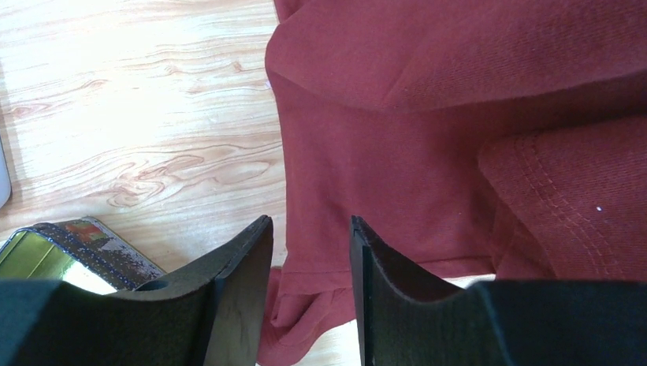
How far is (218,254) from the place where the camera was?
0.098 metres

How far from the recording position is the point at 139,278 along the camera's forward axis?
0.235 m

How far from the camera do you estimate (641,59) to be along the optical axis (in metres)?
0.074

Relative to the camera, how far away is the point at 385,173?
0.199 m

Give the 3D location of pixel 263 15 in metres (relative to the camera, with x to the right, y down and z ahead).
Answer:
(-0.048, -0.133, 0.268)

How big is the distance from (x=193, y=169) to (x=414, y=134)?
0.174 m

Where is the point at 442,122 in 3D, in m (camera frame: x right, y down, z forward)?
(0.057, -0.029, 0.162)

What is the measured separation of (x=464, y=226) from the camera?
17.6 centimetres

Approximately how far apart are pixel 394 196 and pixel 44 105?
0.279 metres

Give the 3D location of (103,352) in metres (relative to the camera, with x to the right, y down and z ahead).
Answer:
(-0.026, 0.020, 0.041)

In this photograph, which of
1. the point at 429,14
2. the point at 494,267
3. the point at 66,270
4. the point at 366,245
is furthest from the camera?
the point at 66,270

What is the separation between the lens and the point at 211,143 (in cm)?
26.7

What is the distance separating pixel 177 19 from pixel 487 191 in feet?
0.848

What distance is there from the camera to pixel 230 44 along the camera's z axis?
10.53 inches

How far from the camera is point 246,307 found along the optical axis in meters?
0.096

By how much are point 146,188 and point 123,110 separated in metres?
0.064

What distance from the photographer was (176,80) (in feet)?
0.875

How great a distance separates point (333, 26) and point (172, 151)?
15.8 cm

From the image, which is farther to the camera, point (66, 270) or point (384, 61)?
point (66, 270)

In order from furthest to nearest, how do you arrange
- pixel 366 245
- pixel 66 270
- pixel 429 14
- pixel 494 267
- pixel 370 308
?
pixel 66 270 → pixel 494 267 → pixel 429 14 → pixel 366 245 → pixel 370 308

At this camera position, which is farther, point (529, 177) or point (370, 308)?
point (529, 177)

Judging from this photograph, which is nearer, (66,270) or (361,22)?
(361,22)

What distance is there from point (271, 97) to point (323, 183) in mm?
93
